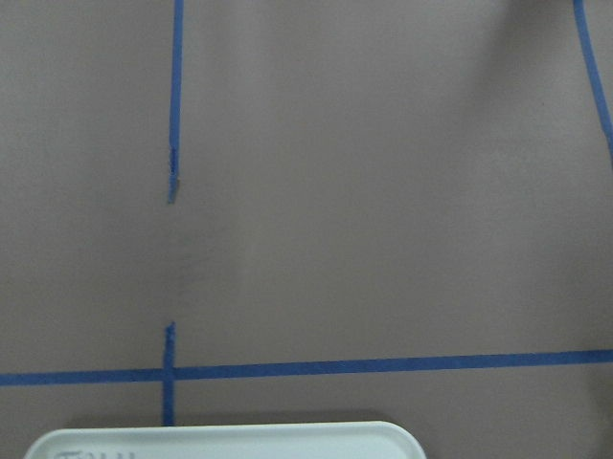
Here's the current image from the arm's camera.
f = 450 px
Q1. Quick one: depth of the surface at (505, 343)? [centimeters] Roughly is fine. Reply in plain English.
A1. From the lens, the surface at (505, 343) is about 35 cm away.

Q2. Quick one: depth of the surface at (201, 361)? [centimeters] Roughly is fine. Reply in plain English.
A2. From the lens, the surface at (201, 361) is about 36 cm away.

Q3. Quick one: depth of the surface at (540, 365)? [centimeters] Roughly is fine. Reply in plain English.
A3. From the lens, the surface at (540, 365) is about 35 cm away.

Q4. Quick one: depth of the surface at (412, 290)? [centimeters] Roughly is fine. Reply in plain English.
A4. From the lens, the surface at (412, 290) is about 37 cm away.

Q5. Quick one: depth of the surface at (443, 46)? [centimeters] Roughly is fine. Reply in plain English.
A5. From the lens, the surface at (443, 46) is about 43 cm away.

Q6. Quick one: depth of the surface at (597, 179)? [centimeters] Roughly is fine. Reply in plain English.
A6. From the lens, the surface at (597, 179) is about 39 cm away.

